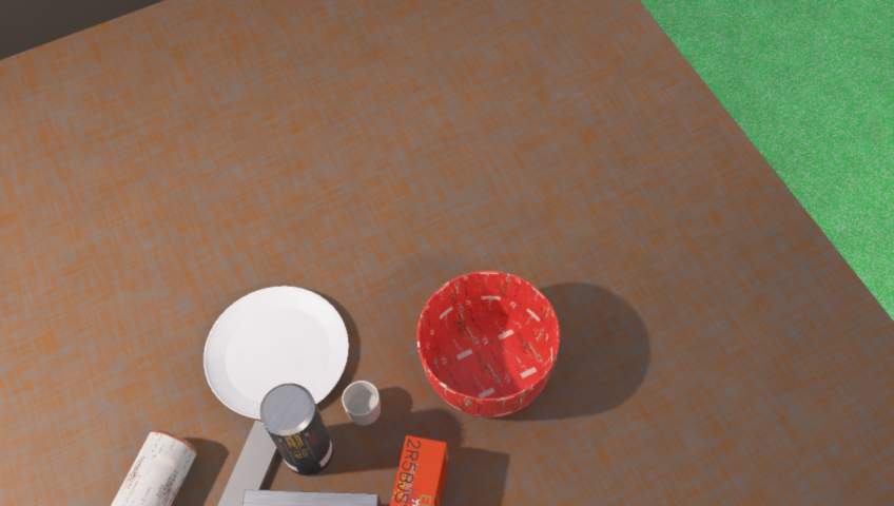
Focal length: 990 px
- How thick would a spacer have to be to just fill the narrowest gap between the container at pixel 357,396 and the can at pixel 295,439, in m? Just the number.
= 0.03
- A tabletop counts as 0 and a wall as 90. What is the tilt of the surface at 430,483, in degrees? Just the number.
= 0
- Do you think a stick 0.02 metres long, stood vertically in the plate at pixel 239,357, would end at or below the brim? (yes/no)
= No
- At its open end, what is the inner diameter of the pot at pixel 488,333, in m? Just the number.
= 0.14
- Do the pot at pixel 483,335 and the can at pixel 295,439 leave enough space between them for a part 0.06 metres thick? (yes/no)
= Yes
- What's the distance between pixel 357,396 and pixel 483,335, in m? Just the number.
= 0.16
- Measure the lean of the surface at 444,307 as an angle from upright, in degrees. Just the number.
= 6
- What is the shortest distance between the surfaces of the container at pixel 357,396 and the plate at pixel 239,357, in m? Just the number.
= 0.02
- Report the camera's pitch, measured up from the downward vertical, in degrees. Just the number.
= 30
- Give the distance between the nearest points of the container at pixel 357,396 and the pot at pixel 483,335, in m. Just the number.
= 0.05
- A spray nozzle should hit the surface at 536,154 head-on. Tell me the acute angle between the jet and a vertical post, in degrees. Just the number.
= 0
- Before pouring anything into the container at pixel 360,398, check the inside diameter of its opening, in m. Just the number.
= 0.04
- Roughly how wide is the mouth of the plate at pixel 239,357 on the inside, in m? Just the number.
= 0.16
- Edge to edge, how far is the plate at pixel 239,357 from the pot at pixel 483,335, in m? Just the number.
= 0.09
